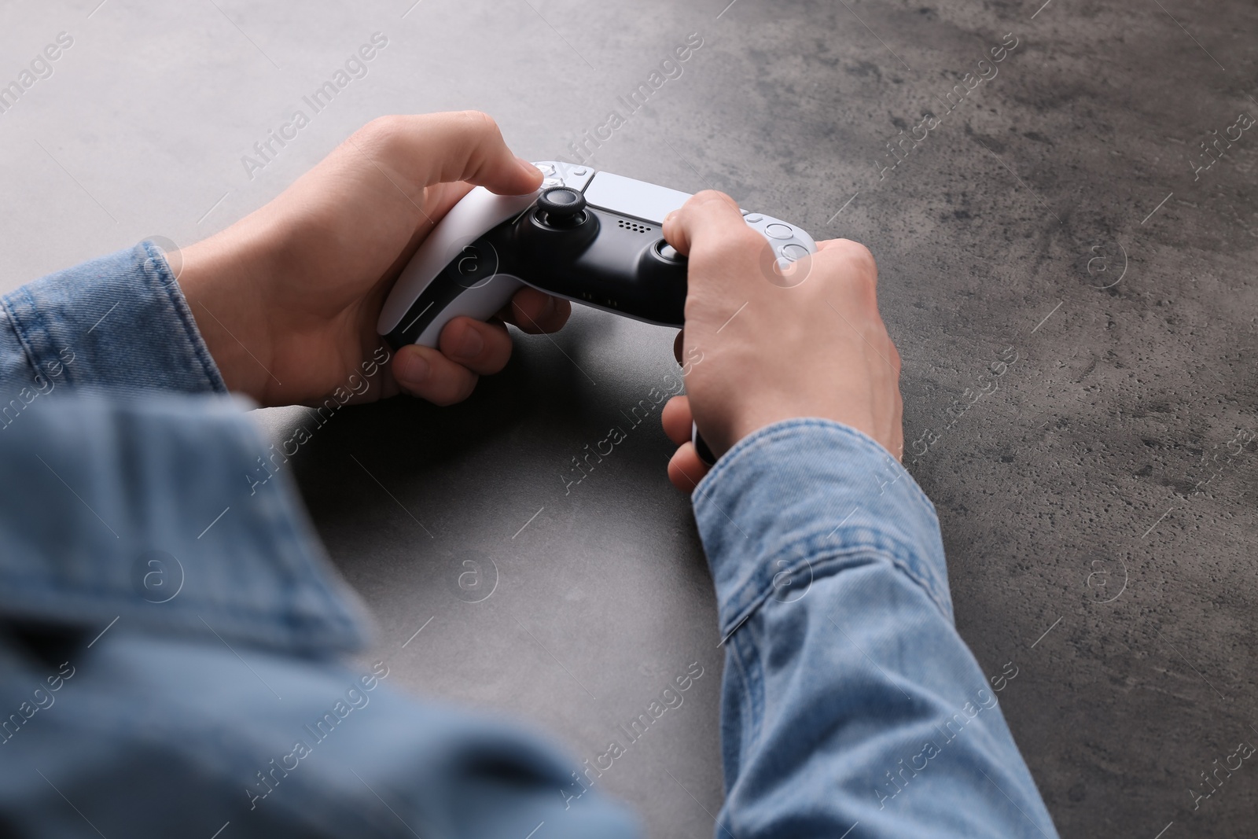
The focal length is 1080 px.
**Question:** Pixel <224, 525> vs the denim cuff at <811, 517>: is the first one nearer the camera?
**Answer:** yes

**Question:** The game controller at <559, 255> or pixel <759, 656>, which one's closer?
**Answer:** pixel <759, 656>

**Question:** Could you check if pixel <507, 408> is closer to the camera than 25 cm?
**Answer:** no

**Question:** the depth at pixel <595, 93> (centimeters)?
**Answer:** ~55.4 cm

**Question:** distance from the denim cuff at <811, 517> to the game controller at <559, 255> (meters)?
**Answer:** ~0.171 m

